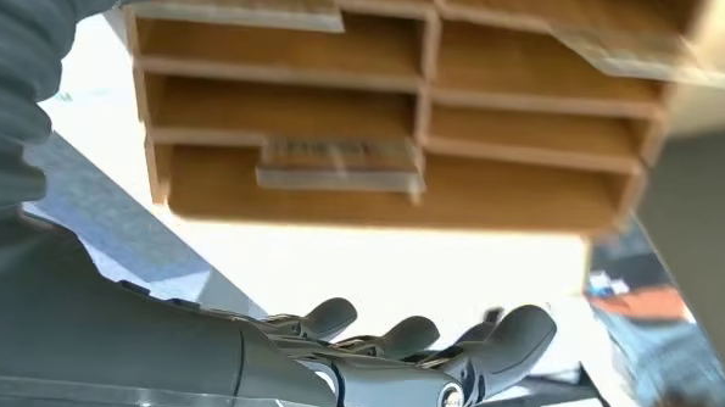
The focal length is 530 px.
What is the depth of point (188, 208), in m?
0.206
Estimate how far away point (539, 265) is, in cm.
55.1
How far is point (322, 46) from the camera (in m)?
0.196
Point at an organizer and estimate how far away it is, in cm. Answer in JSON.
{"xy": [498, 61], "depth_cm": 21.7}
